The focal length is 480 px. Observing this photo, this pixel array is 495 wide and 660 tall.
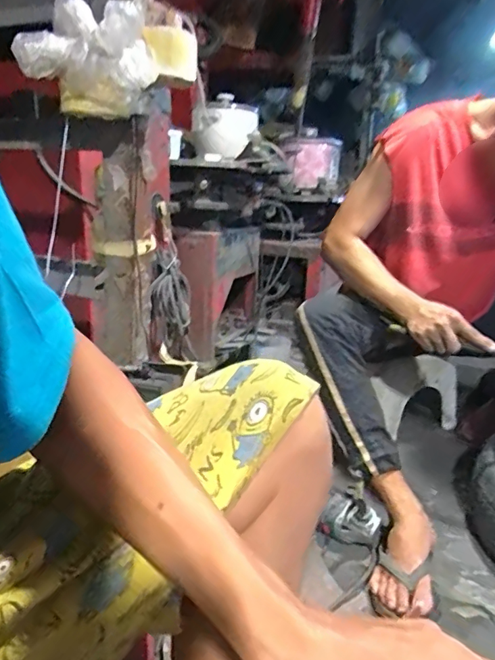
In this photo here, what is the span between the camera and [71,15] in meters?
0.569

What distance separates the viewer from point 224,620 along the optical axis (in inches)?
9.45

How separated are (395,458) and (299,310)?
33.0cm

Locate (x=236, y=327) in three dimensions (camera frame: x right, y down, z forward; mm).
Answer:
(-43, -7, 1812)

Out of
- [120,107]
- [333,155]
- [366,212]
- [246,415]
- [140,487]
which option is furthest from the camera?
[333,155]

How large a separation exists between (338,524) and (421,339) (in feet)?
1.231

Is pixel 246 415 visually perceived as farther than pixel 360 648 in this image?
Yes

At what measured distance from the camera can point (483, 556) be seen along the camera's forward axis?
0.862m

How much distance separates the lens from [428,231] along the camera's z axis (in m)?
1.035

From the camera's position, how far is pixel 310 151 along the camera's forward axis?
201.8cm

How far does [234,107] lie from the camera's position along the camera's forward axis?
158.5 cm

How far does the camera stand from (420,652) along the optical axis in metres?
0.225

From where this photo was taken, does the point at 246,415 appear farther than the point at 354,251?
No

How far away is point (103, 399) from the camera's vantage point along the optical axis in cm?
30.7

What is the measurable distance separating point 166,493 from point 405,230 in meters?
0.929

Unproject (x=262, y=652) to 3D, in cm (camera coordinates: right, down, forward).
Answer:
(0.7, 15.6, 22.7)

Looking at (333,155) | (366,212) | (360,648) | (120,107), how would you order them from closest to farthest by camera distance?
(360,648) < (120,107) < (366,212) < (333,155)

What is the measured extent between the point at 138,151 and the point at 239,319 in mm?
1181

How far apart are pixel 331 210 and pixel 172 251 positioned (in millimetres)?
940

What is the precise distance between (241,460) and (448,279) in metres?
1.014

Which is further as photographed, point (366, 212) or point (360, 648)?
point (366, 212)

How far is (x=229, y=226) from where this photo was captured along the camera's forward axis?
5.047 feet

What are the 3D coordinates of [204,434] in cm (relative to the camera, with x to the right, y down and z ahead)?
(-3.1, 7.6, 34.4)
